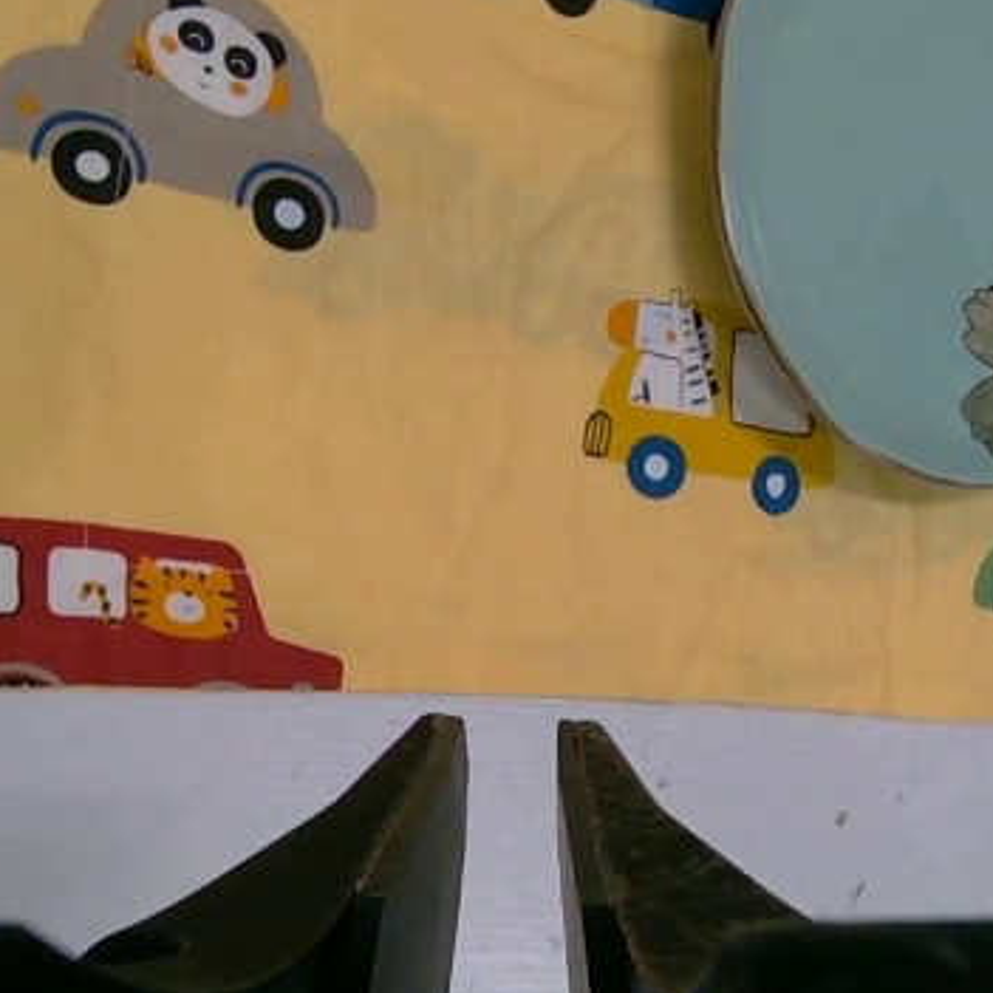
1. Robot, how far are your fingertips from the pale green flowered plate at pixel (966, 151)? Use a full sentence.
The pale green flowered plate at pixel (966, 151) lies roughly 29.7 cm from the fingertips.
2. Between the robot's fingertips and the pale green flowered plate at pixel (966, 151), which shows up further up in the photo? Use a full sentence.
The pale green flowered plate at pixel (966, 151) is further up in the photo.
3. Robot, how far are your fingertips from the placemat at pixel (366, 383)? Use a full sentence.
The placemat at pixel (366, 383) lies roughly 16.3 cm from the fingertips.
